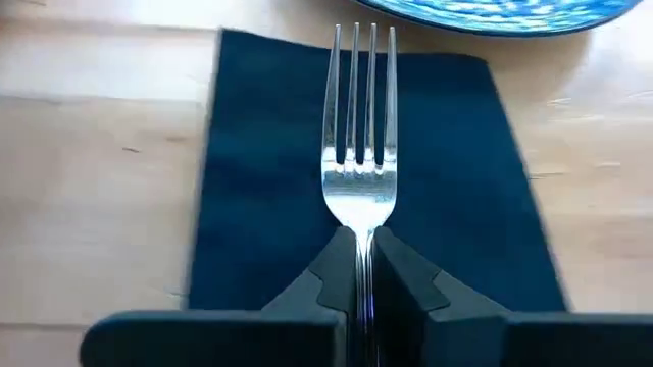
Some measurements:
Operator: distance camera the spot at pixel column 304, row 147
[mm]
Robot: The depth is 129 millimeters.
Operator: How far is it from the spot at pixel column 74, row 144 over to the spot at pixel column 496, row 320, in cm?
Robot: Estimated: 15 centimeters.
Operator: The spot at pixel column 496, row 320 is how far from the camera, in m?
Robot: Roughly 0.04 meters from the viewpoint.
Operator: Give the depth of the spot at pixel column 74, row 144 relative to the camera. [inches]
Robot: 5 inches or so.
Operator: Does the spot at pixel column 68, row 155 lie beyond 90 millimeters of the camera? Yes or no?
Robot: yes
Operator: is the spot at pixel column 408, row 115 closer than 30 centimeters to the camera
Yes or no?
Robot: yes
